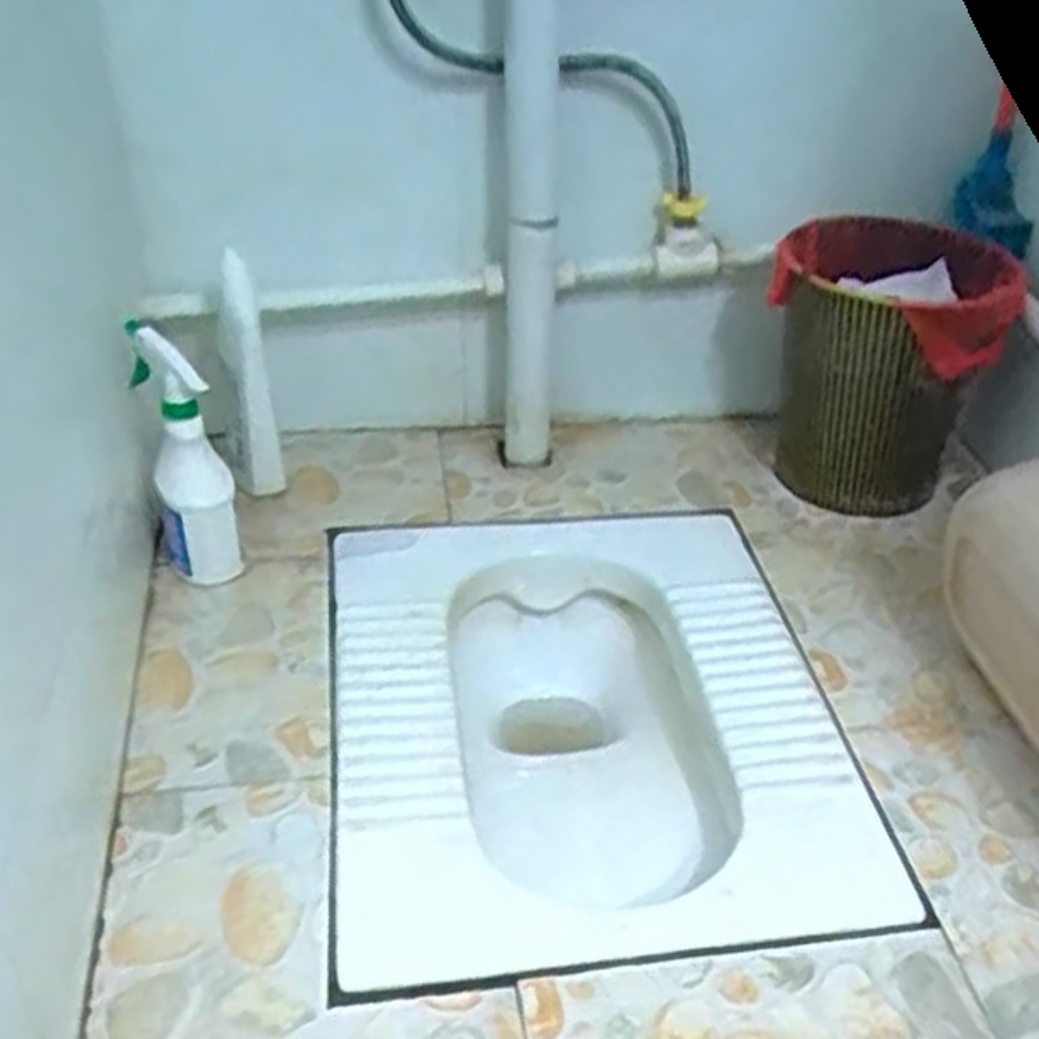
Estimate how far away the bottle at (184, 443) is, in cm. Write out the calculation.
Edges: (149, 324), (201, 585)
Actual span ≈ 24.3 cm
Apparent span = √((201 − 149)² + (585 − 324)²) = 266 px
Focal length ≈ 1140 px
Distance = focal length × actual span / apparent span = 1140 × 24.3 / 266 = 104.1 cm
